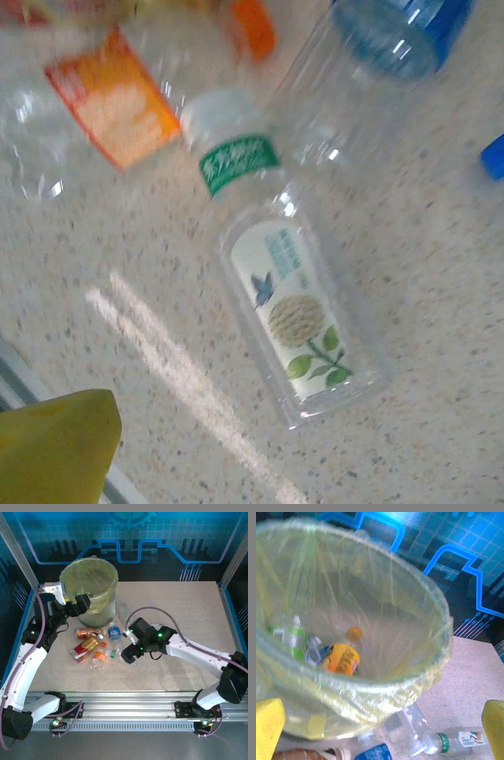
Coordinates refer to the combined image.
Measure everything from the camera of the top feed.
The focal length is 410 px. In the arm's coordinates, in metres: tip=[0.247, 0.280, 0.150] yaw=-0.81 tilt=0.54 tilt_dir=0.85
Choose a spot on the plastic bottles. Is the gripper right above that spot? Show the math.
Plastic bottles: pixel (298, 335)
Where the gripper would land: (329, 352)
Error right in the picture ≈ -0.013 m
Error up in the picture ≈ 0.007 m
Picture right, in the arm's axes = (cos(yaw), sin(yaw)) = (cos(-0.81), sin(-0.81)) = (0.689, -0.724)
Picture up, in the arm's axes = (-sin(yaw), cos(yaw)) = (0.724, 0.689)
Move = error right · picture right + error up · picture up = -0.013 · (0.689, -0.724) + 0.007 · (0.724, 0.689) = (-0.004, 0.014) m
New position = tip + move = (0.247, 0.280) + (-0.004, 0.014) = (0.243, 0.294) m
Distance to move = √((-0.004)² + 0.014²) = 0.015 m
Lined up (within 0.02 m)? 0.015 < 0.02, so yes
